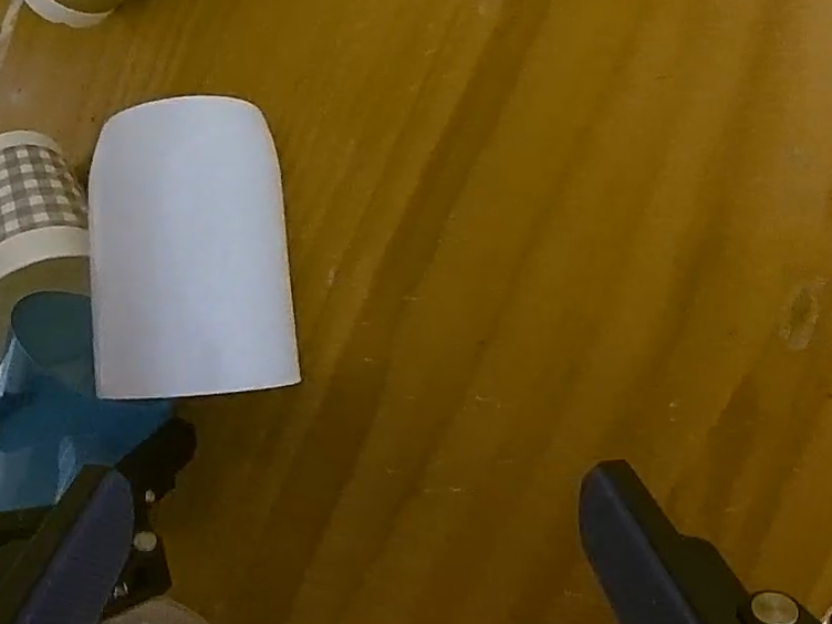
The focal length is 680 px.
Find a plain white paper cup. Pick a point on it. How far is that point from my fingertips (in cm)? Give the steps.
Where the fingertips would meet: at (364, 473), depth ≈ 12.9 cm
Plain white paper cup: at (190, 278), depth ≈ 19.6 cm
Forward = object depth - fingertip depth = 19.6 - 12.9 = 6.7 cm
Right of the fingertips ≈ -5.0 cm
Down from the fingertips ≈ -3.9 cm
Distance = √(forward² + right² + down²) = √(6.7² + (-5.0)² + (-3.9)²) = 9.2 cm
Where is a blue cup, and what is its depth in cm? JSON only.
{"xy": [49, 423], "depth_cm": 22.2}
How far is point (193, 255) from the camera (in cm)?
19.7
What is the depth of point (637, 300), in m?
0.170
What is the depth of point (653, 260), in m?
0.168
